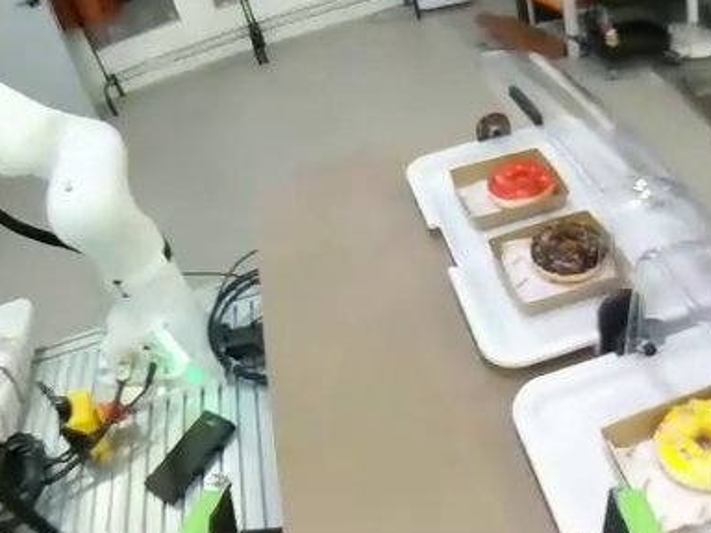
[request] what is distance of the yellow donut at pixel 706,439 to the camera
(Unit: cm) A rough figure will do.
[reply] 56
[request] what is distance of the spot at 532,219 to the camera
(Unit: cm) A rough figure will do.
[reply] 89
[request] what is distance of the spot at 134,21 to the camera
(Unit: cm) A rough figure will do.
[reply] 405
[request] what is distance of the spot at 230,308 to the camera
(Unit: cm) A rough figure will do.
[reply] 112
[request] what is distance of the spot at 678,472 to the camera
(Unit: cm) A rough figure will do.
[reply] 54
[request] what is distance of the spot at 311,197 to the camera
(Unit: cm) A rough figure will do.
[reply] 109
